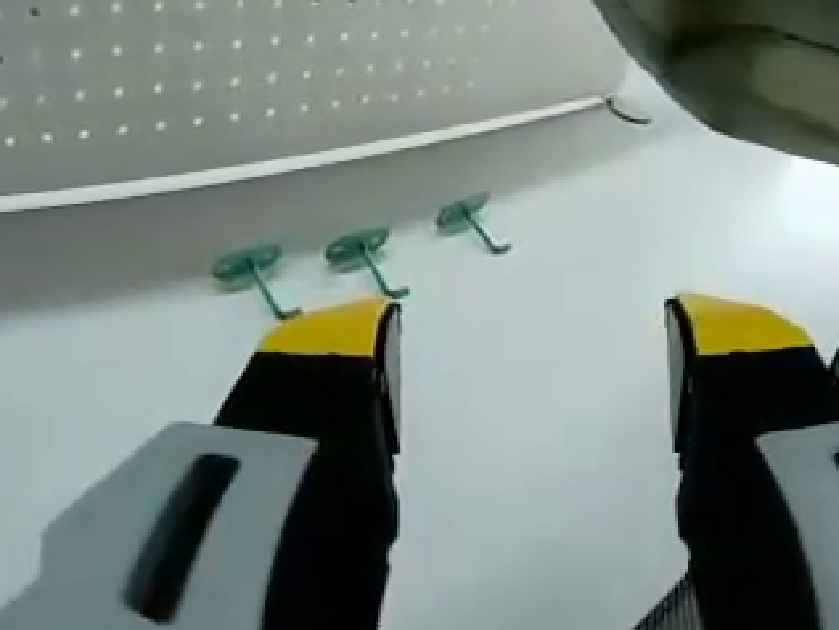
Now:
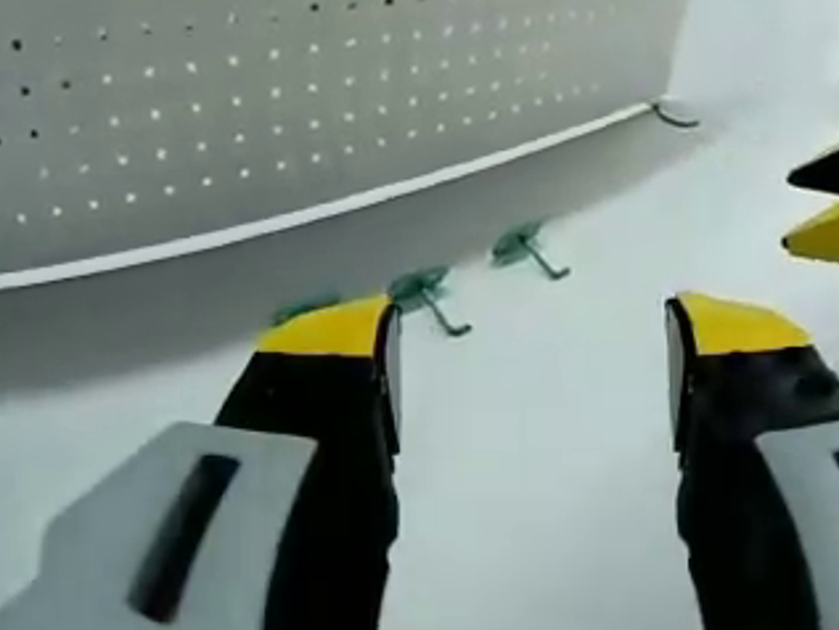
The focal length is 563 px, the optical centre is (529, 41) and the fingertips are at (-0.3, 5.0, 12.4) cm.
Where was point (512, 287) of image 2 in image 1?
[453, 257]
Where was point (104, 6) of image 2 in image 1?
out of view
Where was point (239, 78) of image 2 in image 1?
[203, 24]
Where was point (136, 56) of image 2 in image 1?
out of view
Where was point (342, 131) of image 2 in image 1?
[299, 88]
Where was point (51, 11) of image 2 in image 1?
out of view
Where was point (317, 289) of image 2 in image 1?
[259, 241]
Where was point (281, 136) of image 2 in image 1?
[238, 87]
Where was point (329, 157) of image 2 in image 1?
[283, 113]
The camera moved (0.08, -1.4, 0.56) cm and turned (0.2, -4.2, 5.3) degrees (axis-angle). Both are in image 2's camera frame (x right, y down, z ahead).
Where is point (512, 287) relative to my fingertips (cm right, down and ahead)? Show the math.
Match in image 1: (453, 257)
Lens distortion: too large to triangulate
Depth by eye ≈ 33.1 cm
Right of the camera ≈ -1.1 cm
Down from the camera ≈ 15.5 cm
From the fingertips = (right, down, depth) - fingertips = (-1.1, 15.5, 33.1) - (-0.3, 5.0, 12.4) = (-0.8, 10.5, 20.7) cm
If I closed now, would that point be between the fingertips? no
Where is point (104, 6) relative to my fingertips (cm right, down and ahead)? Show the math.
Match in image 1: out of view, so can't triangulate
Depth by eye ≈ 22.7 cm
Right of the camera ≈ -21.7 cm
Down from the camera ≈ -1.8 cm
From the fingertips = (right, down, depth) - fingertips = (-21.7, -1.8, 22.7) - (-0.3, 5.0, 12.4) = (-21.4, -6.8, 10.3) cm
If I closed now, would that point be between the fingertips? no
